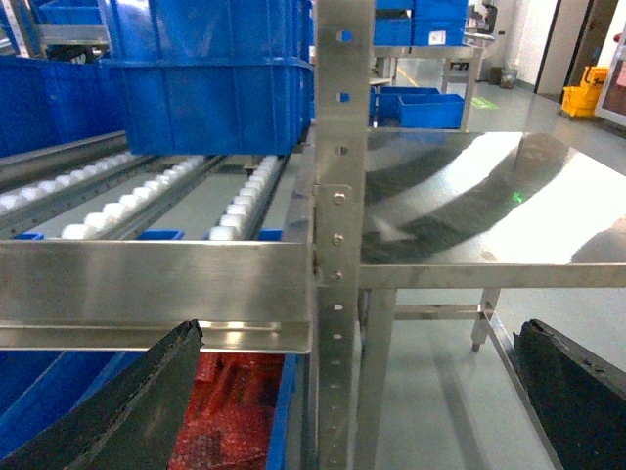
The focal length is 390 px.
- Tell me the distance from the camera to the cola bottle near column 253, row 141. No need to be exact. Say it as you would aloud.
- Not visible
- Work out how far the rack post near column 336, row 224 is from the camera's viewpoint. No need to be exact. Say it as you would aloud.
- Forty-one centimetres
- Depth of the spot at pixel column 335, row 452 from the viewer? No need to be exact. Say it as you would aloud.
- Sixty-four centimetres
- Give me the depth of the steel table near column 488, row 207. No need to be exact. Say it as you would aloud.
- Sixty-four centimetres
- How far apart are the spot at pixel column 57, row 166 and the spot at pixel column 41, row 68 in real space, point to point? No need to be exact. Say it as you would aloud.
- Twenty centimetres
